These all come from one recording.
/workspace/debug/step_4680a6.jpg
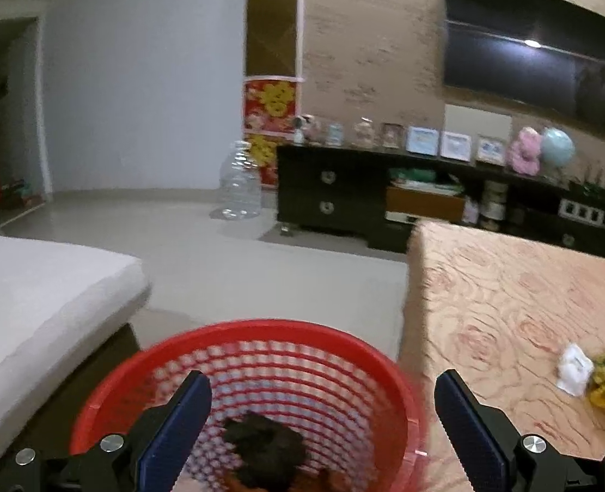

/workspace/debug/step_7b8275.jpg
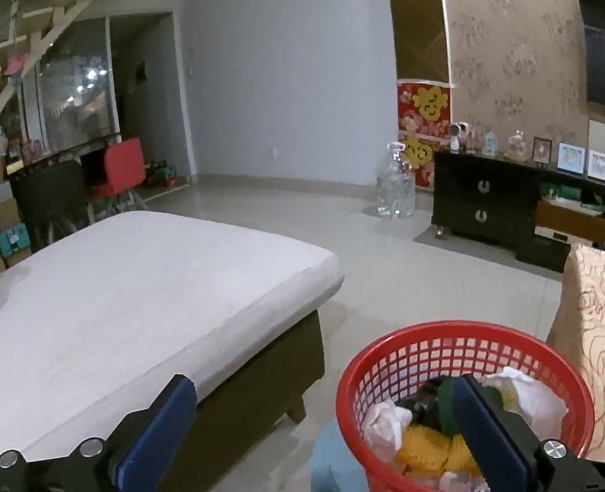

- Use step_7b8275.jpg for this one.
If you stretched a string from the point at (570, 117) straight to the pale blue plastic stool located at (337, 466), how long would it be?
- about 1.87 m
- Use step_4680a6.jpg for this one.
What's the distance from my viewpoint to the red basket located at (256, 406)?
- about 0.27 m
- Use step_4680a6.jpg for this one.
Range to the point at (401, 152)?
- about 1.36 m
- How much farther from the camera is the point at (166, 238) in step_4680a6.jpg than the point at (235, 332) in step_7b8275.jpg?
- 1.25 m
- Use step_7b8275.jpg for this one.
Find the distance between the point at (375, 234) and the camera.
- about 1.70 m
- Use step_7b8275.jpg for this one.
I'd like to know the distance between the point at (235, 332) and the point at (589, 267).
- about 0.64 m
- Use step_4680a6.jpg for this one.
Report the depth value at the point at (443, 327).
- about 0.35 m
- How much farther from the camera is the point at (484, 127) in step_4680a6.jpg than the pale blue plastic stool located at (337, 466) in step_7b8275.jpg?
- 1.17 m
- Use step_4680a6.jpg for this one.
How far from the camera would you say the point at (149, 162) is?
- about 2.29 m
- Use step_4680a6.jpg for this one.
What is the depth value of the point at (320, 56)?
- about 1.67 m
